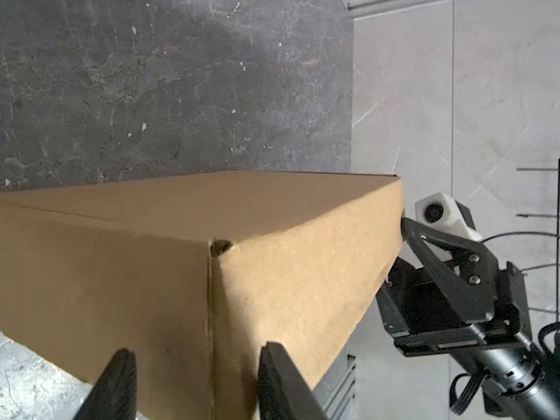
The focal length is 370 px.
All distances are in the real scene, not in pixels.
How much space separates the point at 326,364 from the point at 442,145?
29.76 inches

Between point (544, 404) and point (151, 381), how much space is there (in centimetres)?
36.8

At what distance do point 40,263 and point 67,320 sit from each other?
0.86 inches

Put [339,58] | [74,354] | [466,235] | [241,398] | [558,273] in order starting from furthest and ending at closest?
1. [558,273]
2. [339,58]
3. [466,235]
4. [74,354]
5. [241,398]

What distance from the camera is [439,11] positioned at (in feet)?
2.604

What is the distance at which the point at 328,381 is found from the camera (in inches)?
29.98

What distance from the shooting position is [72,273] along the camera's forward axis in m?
0.112

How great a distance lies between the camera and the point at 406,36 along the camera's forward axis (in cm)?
82.0

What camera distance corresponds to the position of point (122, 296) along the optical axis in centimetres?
10.2

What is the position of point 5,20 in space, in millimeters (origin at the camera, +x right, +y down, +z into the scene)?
(-149, -96, 165)

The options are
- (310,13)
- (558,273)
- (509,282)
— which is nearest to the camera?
(509,282)

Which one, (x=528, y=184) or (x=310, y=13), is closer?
(x=310, y=13)

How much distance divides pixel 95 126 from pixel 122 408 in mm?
196

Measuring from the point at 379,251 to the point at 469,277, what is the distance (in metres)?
0.131

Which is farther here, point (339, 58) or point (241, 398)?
point (339, 58)

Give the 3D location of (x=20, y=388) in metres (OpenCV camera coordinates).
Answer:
(-0.150, 0.098, 0.200)

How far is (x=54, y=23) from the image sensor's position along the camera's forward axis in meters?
0.192

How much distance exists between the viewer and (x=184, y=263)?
90 millimetres

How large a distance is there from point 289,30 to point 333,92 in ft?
0.696

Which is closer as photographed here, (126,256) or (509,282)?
(126,256)

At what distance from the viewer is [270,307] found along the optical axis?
4.16 inches

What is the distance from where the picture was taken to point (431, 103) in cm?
81.8

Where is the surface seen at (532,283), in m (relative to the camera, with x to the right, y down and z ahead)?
(0.429, 0.112, 0.788)
